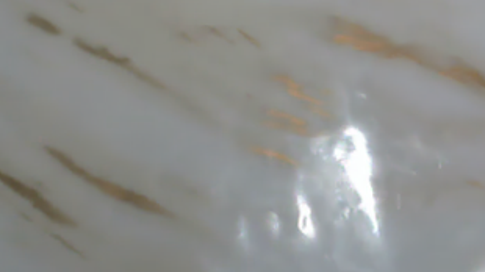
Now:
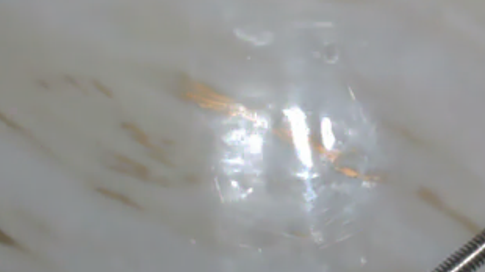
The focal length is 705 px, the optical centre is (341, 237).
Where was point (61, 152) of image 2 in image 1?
[207, 109]
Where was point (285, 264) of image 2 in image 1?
[461, 217]
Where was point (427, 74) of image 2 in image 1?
out of view
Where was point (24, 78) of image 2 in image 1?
[163, 33]
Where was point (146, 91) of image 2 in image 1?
[295, 37]
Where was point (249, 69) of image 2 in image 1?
[406, 5]
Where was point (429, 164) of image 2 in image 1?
out of view
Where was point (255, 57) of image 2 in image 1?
out of view
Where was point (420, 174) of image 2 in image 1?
out of view
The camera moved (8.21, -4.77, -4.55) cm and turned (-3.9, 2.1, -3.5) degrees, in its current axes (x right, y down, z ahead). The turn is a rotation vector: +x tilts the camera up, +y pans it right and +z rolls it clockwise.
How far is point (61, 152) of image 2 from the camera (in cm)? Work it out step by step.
Match in image 1: (207, 109)
Lens distortion: small
Corrected for the turn = (207, 109) rotated by (3.9, -2.1, 3.5) degrees = (188, 49)
Disparity in x = 188 - 61 = 127 px
Pixels from centre = 188 - 341 = -153 px
Depth = (focal length * move right - pixels from centre * move ahead) / disparity = (705 * 8.21 - (-153) * (-4.55)) / 127 = (5788.05 - 696.15) / 127 = 5091.9 / 127 = 40.1 cm
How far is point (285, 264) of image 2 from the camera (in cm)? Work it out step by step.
Match in image 1: (461, 217)
Lens distortion: small
Corrected for the turn = (461, 217) rotated by (3.9, -2.1, 3.5) degrees = (437, 176)
Disparity in x = 437 - 285 = 152 px
Pixels from centre = 437 - 341 = 96 px
Depth = (focal length * move right - pixels from centre * move ahead) / disparity = (705 * 8.21 - 96 * (-4.55)) / 152 = (5788.05 - (-436.8)) / 152 = 6224.85 / 152 = 41.0 cm
